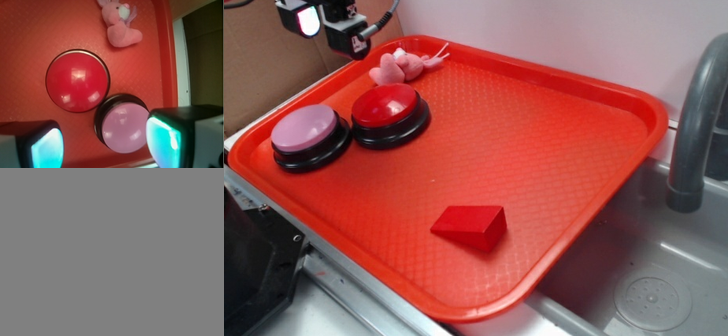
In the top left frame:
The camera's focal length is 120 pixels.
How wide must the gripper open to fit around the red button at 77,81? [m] 0.078 meters.
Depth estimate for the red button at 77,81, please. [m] 0.134 meters.
